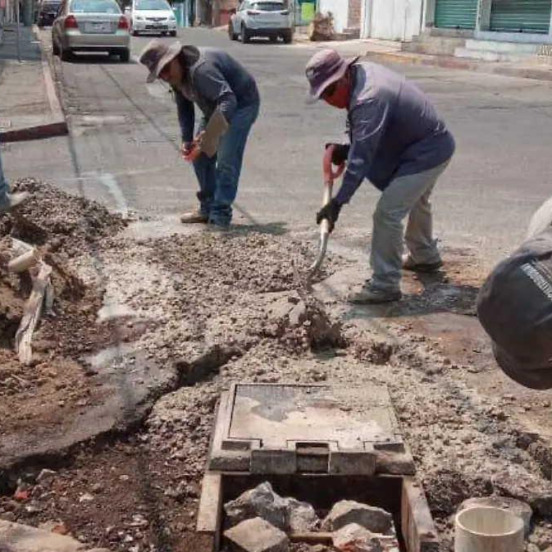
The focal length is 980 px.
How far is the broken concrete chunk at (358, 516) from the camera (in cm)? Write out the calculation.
Edge pixels: (323, 519), (393, 523)
Real size: about 24.0 cm
Size in pixels = sqrt((393 - 323)^2 + (523 - 519)^2) = 70 px
Distance from the camera = focal length * real size / size in pixels = 980 * 24.0 / 70 = 336.0 cm
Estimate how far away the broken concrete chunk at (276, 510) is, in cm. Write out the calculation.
Edge pixels: (223, 507), (318, 517)
Real size: about 32.7 cm
Size in pixels = sqrt((318 - 223)^2 + (517 - 507)^2) = 96 px
Distance from the camera = focal length * real size / size in pixels = 980 * 32.7 / 96 = 333.8 cm
